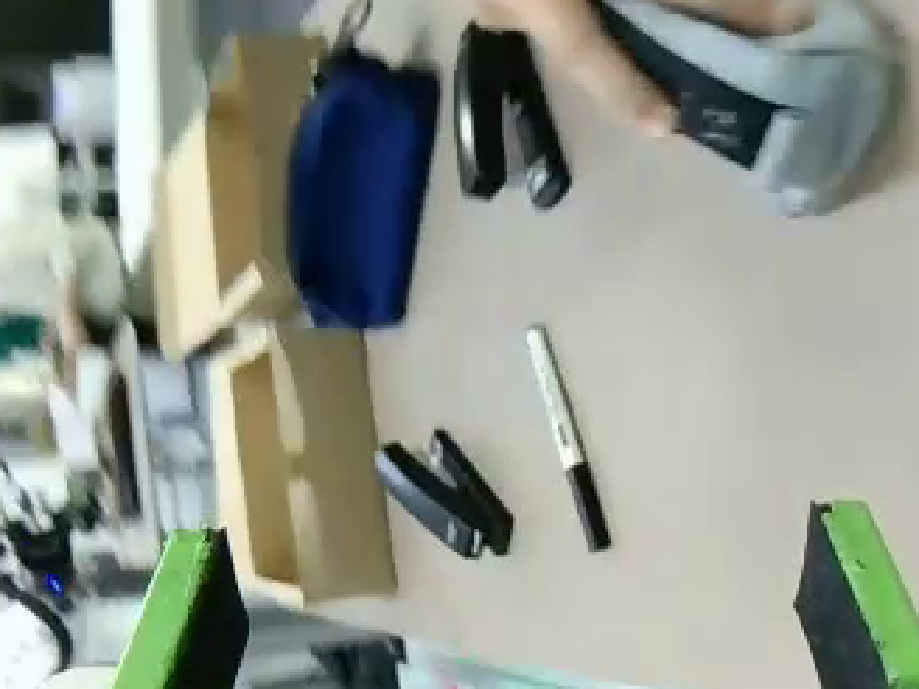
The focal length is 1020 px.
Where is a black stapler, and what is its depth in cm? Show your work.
Pixel: (497, 71)
Edges: (454, 123), (551, 113)
Span in pixels = sqrt((551 - 454)^2 + (123 - 113)^2) = 98 px
Actual span ≈ 5.9 cm
Depth = focal length * actual span / span in pixels = 1020 * 5.9 / 98 = 61.4 cm
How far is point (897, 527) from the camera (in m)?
0.366
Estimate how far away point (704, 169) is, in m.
0.469
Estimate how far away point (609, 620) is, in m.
0.557
